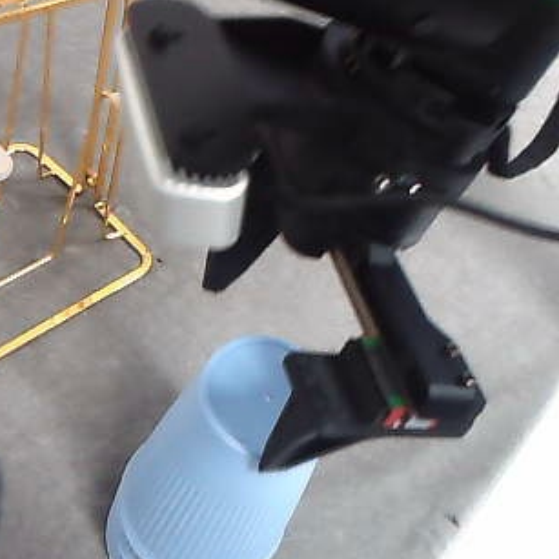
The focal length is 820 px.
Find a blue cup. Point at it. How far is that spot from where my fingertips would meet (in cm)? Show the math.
Where the fingertips would meet: at (319, 472), depth ≈ 12.3 cm
Blue cup: at (195, 527), depth ≈ 34.9 cm
Ahead = object depth − fingertip depth = 34.9 − 12.3 = 22.6 cm
Right of the fingertips ≈ -5.0 cm
Down from the fingertips ≈ 7.7 cm
Distance = √(ahead² + right² + down²) = √(22.6² + (-5.0)² + 7.7²) = 24.4 cm
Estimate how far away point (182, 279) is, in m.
0.546
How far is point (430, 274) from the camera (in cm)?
62.5
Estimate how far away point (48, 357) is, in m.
0.477
